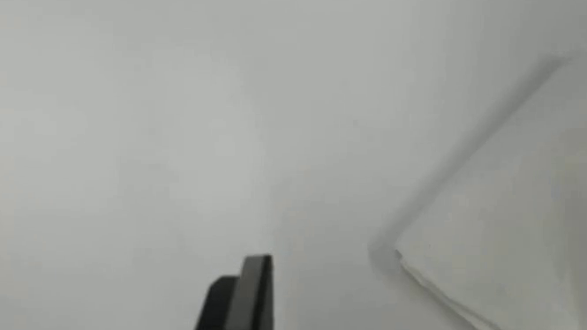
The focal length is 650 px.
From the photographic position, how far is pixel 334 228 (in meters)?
0.403

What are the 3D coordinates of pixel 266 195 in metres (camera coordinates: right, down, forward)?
(-0.017, 0.020, 0.411)

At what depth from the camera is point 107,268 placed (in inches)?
17.90

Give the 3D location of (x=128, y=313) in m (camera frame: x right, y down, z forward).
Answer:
(-0.116, 0.105, 0.456)

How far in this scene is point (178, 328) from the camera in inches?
17.60

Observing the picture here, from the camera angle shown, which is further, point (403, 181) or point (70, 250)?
point (70, 250)

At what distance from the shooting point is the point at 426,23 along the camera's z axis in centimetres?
36.6

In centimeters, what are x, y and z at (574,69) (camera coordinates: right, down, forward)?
(14.9, -5.1, 34.0)

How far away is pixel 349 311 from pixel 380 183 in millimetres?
87

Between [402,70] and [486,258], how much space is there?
0.120 metres

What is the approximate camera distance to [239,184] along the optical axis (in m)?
0.415

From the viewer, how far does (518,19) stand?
0.352 m

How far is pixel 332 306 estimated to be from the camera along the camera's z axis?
0.412 meters

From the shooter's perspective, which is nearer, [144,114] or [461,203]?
[461,203]

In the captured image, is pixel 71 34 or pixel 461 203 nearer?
pixel 461 203

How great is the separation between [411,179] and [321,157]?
0.185 ft

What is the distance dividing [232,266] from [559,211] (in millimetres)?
206

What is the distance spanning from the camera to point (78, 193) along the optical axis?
451 millimetres

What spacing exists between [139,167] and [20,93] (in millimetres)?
97

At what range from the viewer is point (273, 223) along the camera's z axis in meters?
0.413

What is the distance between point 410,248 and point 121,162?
198 mm
